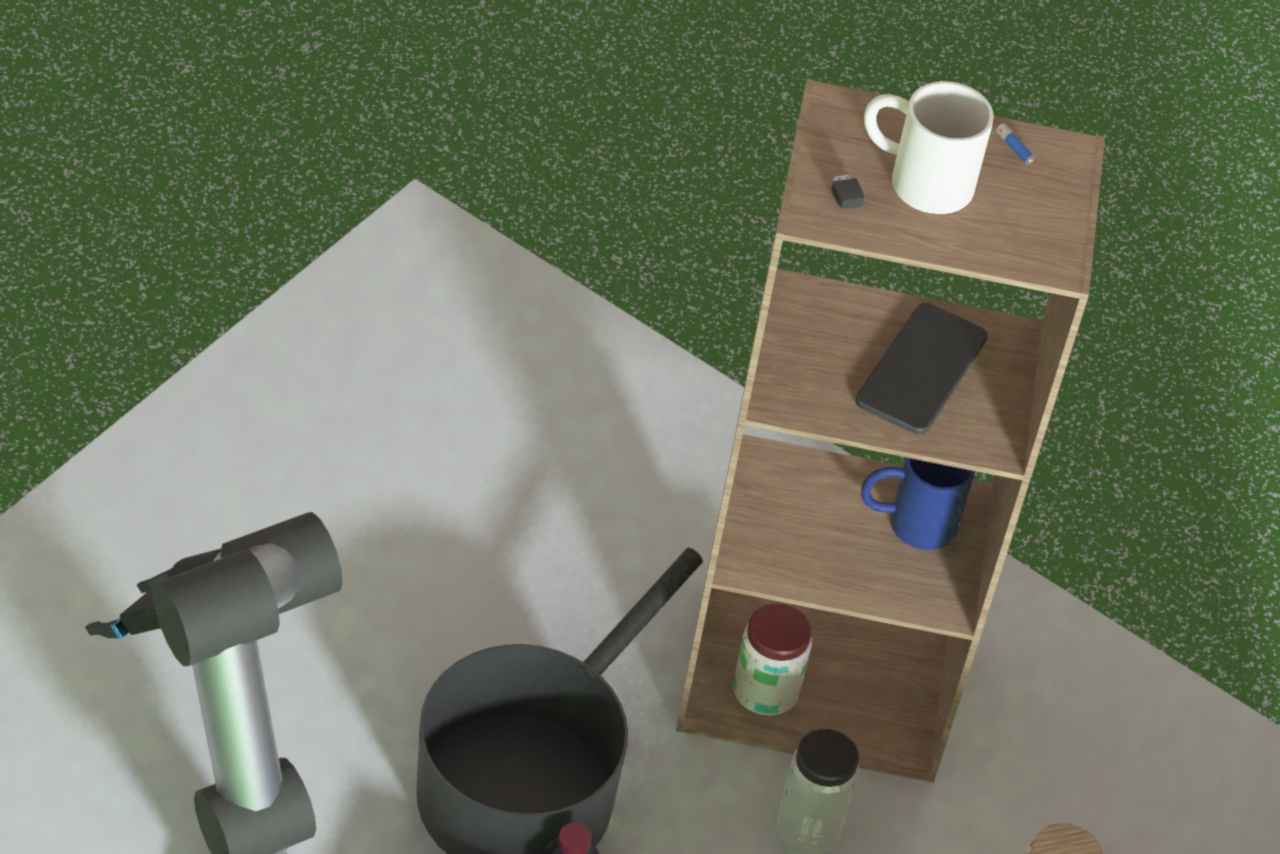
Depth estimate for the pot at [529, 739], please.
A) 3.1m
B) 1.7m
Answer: A)
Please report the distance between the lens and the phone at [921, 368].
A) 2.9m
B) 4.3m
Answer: A)
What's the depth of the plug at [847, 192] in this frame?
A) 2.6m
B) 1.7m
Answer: A)
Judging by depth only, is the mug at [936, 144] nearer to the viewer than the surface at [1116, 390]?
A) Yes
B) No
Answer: A)
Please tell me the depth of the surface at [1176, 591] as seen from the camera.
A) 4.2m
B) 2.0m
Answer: A)
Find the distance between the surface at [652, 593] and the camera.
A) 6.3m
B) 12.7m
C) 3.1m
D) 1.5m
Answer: C)
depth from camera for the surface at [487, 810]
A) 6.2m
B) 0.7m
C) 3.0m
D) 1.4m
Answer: C)
